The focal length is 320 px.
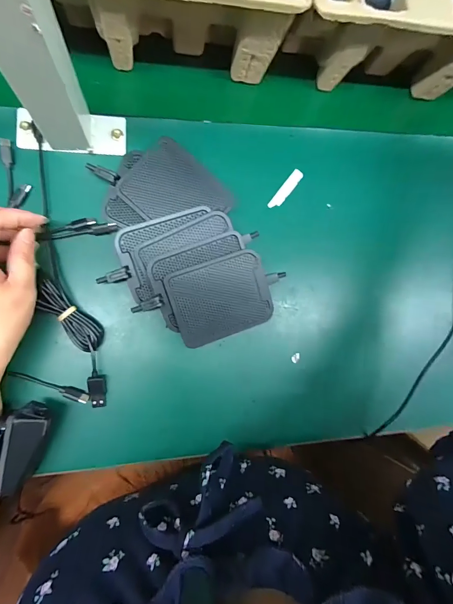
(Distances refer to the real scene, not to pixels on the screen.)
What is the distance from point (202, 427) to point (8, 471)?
18.8 cm

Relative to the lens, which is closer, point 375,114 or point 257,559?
point 257,559

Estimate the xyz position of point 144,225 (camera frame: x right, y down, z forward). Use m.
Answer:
(-0.079, -0.074, 0.306)

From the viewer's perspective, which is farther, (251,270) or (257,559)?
(251,270)

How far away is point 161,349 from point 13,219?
7.85 inches

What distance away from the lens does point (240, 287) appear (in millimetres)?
329

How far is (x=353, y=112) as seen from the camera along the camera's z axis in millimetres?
454

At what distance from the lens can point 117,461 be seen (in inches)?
13.20

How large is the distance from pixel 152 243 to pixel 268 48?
0.722 feet

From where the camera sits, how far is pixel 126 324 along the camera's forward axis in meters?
0.36

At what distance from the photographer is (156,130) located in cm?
33.4

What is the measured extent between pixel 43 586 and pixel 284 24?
0.46 meters

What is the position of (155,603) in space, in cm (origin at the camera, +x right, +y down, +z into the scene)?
(-4.0, 16.9, 18.2)

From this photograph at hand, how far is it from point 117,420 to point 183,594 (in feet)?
0.64

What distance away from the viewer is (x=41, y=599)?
0.19m

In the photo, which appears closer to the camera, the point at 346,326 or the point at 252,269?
the point at 252,269

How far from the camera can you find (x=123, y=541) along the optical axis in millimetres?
221

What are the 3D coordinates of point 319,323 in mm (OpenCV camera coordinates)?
(129, 30, 450)

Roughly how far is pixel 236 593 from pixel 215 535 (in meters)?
0.03

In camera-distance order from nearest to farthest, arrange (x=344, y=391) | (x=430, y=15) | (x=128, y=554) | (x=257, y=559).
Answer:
(x=257, y=559) → (x=128, y=554) → (x=430, y=15) → (x=344, y=391)

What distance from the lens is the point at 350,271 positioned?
1.425ft

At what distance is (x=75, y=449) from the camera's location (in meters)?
0.32

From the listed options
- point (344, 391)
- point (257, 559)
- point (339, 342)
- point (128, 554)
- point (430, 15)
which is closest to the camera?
point (257, 559)
